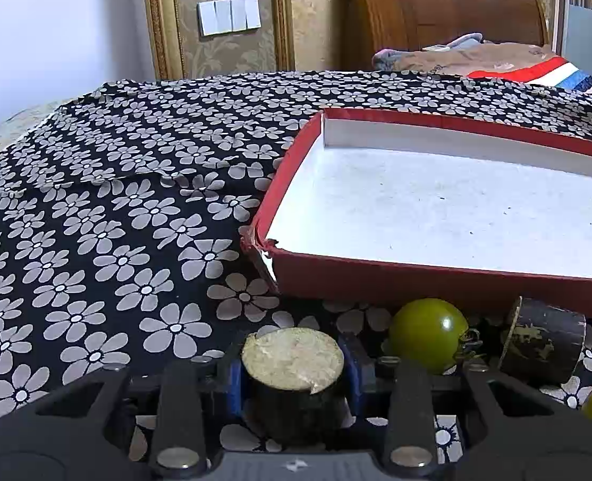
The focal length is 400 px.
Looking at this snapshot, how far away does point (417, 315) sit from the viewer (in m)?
0.156

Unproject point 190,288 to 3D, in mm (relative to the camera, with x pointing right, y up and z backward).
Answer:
(-57, -26, -210)

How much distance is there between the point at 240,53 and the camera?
3.214ft

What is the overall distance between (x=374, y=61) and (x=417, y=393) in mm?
1213

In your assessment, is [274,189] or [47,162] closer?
[274,189]

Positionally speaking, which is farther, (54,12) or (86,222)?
(54,12)

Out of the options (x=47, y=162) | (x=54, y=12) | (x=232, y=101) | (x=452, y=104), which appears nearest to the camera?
(x=47, y=162)

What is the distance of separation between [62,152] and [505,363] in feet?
1.557

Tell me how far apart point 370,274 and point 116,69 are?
3.173 feet

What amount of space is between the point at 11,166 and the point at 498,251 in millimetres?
514

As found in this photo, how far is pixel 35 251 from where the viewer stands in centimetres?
24.9

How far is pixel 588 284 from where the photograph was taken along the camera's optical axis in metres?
0.149

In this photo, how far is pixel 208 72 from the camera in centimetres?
94.7

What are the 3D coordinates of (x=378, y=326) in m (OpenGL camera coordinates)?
(0.039, -0.041, -0.186)

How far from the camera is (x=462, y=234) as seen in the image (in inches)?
9.30

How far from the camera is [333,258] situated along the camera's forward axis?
0.551ft

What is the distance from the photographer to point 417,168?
0.306m

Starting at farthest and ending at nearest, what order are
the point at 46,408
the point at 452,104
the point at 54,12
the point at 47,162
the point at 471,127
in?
the point at 54,12 > the point at 452,104 > the point at 47,162 > the point at 471,127 > the point at 46,408

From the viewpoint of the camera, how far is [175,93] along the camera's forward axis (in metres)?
0.544

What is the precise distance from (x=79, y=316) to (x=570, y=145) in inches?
15.73

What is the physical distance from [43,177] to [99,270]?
0.206 m

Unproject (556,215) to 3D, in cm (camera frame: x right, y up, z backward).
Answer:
(19.2, 1.9, -24.8)

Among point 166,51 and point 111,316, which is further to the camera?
point 166,51
